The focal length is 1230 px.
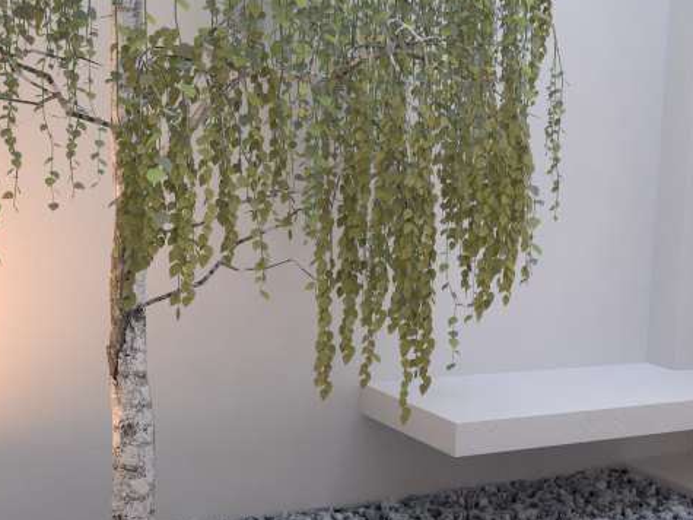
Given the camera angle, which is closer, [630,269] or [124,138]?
[124,138]

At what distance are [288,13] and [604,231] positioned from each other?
7.65ft

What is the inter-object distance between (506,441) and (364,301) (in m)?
1.03

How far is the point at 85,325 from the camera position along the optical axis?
3.92m

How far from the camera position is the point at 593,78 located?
14.7 ft

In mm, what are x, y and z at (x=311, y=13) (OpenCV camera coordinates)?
(-85, -593, 3194)

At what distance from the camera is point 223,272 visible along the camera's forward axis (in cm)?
405

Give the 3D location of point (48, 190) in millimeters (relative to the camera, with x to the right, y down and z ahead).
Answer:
(-794, -183, 3854)

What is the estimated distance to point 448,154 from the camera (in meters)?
2.86

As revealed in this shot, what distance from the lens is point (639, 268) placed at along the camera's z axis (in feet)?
15.2

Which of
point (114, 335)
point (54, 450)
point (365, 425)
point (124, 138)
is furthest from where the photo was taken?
point (365, 425)

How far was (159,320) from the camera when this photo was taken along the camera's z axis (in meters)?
4.00

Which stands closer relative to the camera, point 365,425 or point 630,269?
point 365,425

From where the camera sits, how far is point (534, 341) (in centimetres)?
449

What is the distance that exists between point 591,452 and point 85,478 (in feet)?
5.82

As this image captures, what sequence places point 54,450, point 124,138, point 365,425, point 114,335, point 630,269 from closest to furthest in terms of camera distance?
point 124,138 → point 114,335 → point 54,450 → point 365,425 → point 630,269

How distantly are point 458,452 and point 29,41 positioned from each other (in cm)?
171

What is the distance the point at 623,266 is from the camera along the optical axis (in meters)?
4.61

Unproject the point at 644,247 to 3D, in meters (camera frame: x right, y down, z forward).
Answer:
(1.10, -0.06, 4.63)

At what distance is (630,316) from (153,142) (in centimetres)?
258

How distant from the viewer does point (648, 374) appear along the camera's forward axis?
4426 mm

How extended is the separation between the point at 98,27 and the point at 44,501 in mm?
1358
